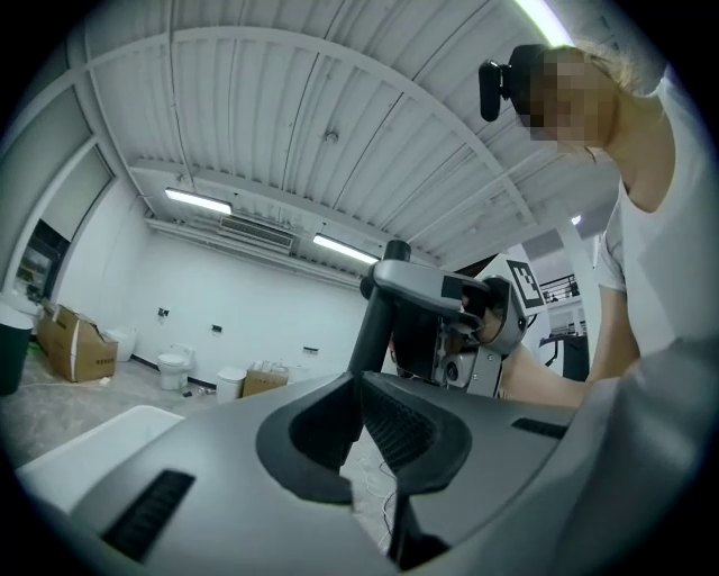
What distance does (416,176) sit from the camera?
5.262 ft

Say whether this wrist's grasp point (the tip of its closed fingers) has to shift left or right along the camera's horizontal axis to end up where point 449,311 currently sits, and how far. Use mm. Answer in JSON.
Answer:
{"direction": "right", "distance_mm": 66}

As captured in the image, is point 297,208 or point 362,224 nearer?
point 297,208

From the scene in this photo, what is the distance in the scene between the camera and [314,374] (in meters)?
3.053

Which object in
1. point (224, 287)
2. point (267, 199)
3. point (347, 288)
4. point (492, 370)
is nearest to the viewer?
point (492, 370)

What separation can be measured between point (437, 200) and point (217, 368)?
4.247 m

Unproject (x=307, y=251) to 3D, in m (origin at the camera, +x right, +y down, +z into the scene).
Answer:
(-1.068, -0.783, 3.377)

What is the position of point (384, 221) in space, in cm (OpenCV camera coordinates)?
(37.3, -98.8, 233.6)

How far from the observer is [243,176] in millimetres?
1711

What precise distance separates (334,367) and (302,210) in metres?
2.904

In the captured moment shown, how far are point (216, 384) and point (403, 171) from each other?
4.186m

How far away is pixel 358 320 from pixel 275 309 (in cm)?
178.9

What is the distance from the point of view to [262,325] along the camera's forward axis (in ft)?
9.394

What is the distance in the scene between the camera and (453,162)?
1354 millimetres

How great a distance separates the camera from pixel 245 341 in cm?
264.6

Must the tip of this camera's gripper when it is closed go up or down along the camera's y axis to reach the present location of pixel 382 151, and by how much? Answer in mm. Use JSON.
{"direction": "up", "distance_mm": 1427}

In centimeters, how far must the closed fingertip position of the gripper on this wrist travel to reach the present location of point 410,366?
8.1

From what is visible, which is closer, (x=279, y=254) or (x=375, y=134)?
(x=375, y=134)

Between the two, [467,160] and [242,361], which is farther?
[242,361]

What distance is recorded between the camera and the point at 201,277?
8.232 ft

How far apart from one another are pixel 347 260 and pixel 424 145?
252.7 cm

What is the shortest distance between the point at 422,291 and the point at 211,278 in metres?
3.754

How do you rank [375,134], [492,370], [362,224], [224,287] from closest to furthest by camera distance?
[492,370], [375,134], [362,224], [224,287]

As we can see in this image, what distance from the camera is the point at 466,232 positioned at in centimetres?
223.7

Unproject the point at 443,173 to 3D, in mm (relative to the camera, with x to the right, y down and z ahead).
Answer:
(904, -1241, 1503)

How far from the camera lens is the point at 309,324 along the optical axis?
129.45 inches

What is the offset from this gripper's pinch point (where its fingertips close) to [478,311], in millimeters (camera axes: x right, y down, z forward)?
(101, -33, 26)
